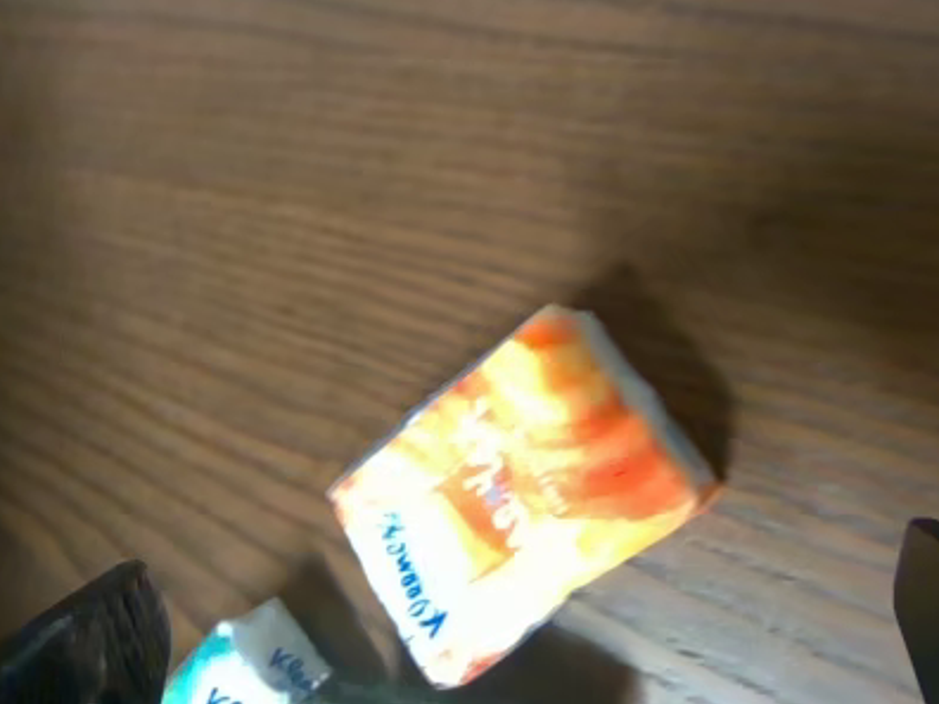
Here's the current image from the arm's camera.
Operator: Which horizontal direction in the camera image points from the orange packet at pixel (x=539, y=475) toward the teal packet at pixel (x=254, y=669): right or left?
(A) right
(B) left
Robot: B
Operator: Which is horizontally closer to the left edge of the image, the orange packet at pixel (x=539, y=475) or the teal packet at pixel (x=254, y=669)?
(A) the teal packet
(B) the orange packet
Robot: A
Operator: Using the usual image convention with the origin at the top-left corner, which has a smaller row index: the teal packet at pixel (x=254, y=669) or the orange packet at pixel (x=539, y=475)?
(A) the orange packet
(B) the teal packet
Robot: A
